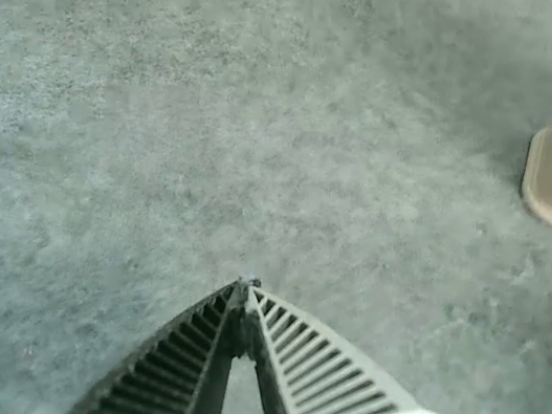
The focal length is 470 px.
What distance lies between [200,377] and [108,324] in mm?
97

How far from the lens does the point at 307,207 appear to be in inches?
8.69

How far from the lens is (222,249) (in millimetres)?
201

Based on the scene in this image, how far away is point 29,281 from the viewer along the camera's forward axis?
0.593 feet

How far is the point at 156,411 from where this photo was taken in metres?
0.083

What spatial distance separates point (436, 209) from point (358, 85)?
0.088 m

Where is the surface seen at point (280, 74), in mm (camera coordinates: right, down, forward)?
(2, -74, 269)

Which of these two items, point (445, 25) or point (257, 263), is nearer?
point (257, 263)

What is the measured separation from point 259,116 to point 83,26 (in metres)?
0.111

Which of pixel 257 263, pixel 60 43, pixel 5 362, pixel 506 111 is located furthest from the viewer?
pixel 506 111

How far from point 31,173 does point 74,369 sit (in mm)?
90

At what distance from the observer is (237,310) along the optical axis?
12.2 centimetres

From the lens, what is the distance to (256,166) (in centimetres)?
22.9

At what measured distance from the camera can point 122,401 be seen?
84mm

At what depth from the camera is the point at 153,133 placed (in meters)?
0.229

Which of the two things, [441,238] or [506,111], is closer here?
[441,238]

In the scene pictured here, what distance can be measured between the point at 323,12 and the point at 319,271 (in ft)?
0.611

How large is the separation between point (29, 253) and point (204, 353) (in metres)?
0.119

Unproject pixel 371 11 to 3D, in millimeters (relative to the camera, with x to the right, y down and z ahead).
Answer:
(63, -129, 318)

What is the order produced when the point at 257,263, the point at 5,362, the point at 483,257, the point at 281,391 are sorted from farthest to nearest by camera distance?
the point at 483,257 → the point at 257,263 → the point at 5,362 → the point at 281,391

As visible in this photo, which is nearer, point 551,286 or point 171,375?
point 171,375

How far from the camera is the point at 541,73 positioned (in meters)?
0.311

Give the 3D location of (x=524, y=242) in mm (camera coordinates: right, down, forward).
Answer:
(120, 17, 231)
